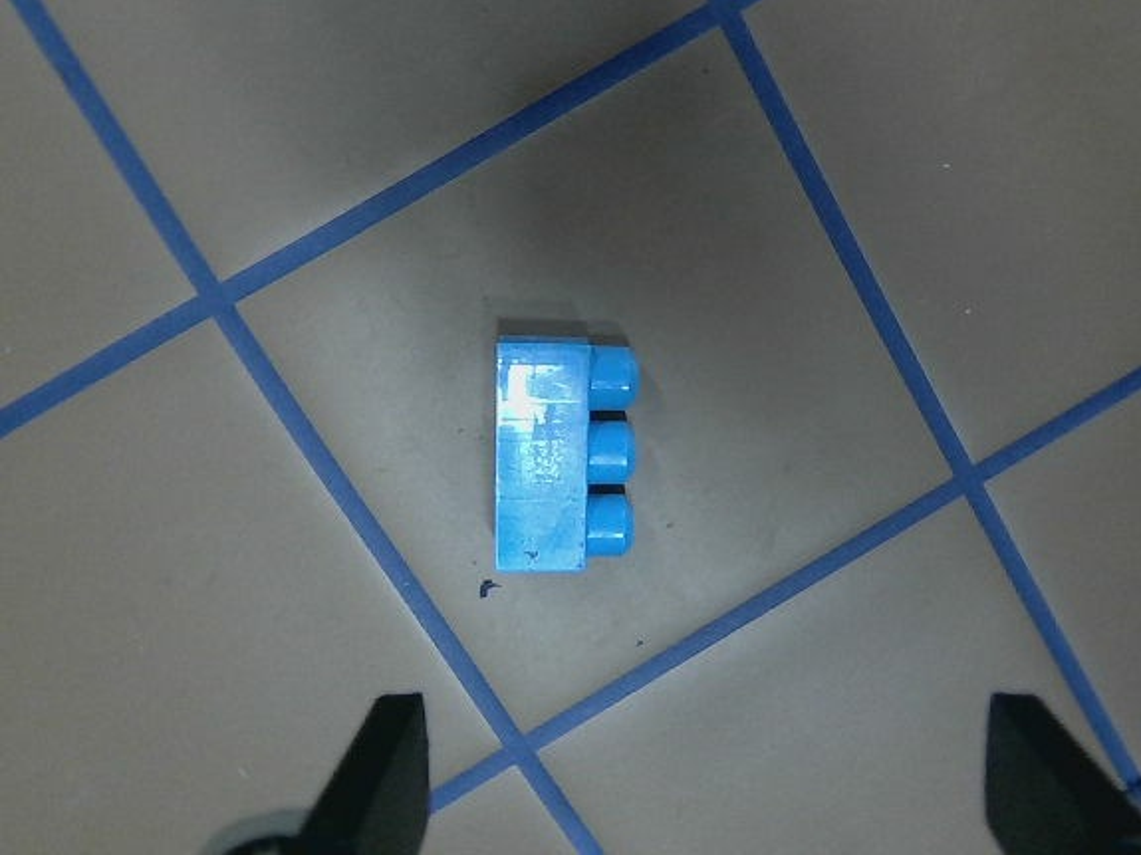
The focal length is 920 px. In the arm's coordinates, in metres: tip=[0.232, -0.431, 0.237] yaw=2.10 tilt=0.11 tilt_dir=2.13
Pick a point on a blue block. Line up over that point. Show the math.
Blue block: at (558, 453)
Where the gripper would land: (616, 465)
Gap right in the picture ~ -0.023 m
Gap up in the picture ~ 0.006 m
Picture right, in the arm's axes = (cos(yaw), sin(yaw)) = (cos(2.10), sin(2.10)) = (-0.505, 0.863)
Picture up, in the arm's axes = (-sin(yaw), cos(yaw)) = (-0.863, -0.505)
Move = gap right * picture right + gap up * picture up = -0.023 * (-0.505, 0.863) + 0.006 * (-0.863, -0.505) = (0.006, -0.023) m
New position = tip + move = (0.232, -0.431) + (0.006, -0.023) = (0.238, -0.454) m
Length of the move = sqrt(0.006**2 + (-0.023)**2) = 0.024 m
Lined up already (within 0.02 m)? 0.024 >= 0.02, so no
